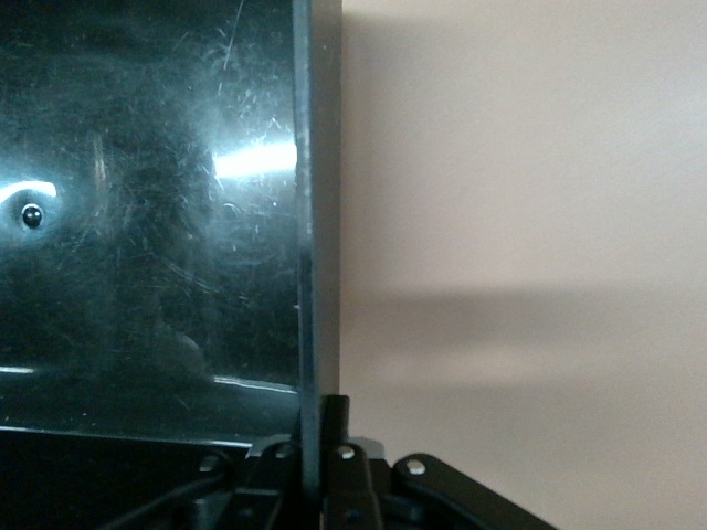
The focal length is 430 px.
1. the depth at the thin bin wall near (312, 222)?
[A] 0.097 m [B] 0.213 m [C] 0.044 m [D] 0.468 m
[A] 0.097 m
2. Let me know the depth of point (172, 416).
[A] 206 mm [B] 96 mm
[A] 206 mm
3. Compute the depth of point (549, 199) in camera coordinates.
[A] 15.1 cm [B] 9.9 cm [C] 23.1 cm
[C] 23.1 cm
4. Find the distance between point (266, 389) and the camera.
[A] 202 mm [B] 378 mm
[A] 202 mm
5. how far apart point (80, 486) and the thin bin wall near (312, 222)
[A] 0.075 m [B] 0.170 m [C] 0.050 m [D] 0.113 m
[B] 0.170 m
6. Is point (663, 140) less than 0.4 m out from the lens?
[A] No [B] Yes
[B] Yes
